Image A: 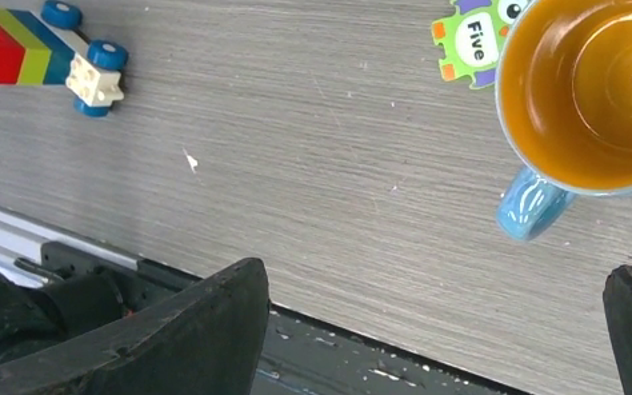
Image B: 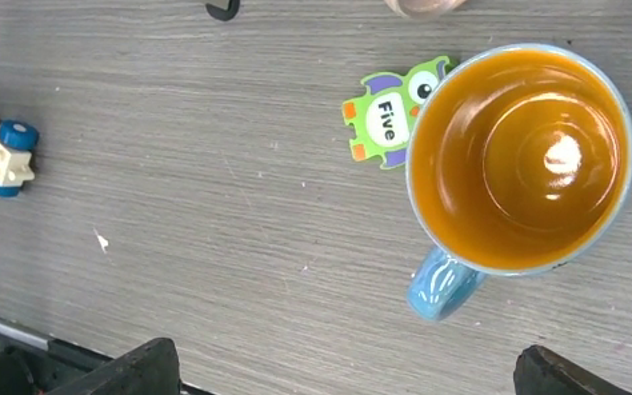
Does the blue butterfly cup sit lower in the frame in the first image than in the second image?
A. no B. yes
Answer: A
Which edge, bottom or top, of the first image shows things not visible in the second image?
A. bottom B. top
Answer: A
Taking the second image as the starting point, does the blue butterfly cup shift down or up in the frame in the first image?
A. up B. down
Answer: A
